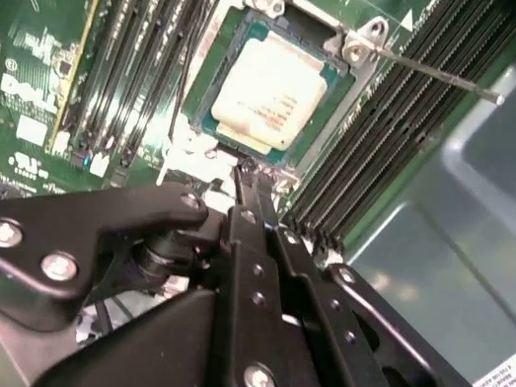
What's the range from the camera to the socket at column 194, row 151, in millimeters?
About 193 millimeters.
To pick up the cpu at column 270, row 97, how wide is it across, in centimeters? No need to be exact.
About 4 centimeters.
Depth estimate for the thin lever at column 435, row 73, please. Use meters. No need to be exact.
About 0.13 meters.
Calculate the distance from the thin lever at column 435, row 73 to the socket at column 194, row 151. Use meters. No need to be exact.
About 0.11 meters.
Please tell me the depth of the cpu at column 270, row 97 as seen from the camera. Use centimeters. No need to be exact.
About 18 centimeters.
